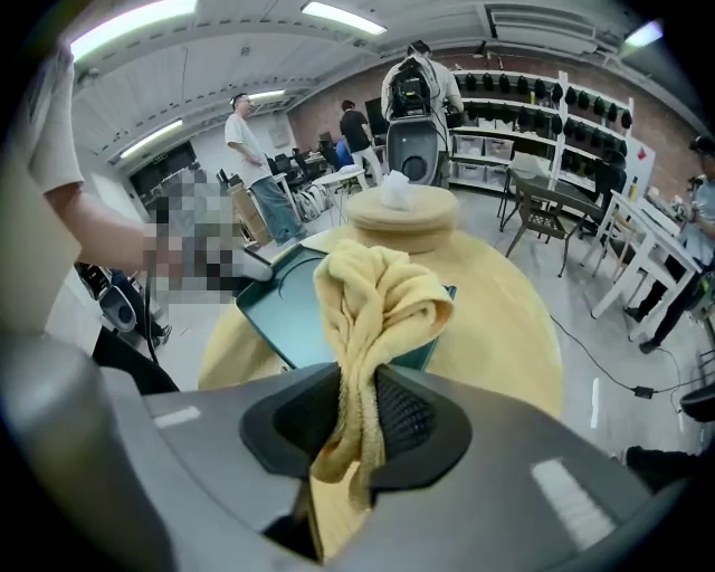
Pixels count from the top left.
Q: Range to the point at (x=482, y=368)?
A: 15.5 centimetres
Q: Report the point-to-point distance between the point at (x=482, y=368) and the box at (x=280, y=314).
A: 24.4 centimetres
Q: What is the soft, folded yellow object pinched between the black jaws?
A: It is a yellow cloth that looks like a towel.
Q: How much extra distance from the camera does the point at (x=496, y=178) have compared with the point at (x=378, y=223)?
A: 167.3 centimetres
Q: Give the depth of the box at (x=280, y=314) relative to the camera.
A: 18.8 centimetres
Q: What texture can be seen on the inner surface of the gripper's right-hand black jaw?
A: A fine, grid-like texture
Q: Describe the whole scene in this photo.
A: A gripper holds a bunched piece of fabric above a round table with a yellow covering, where a teal tray also sits. Several people stand around a bright room with ceiling lights and a brick wall. White shelves holding rows of dark items, along with some chairs and tables, fill the background.
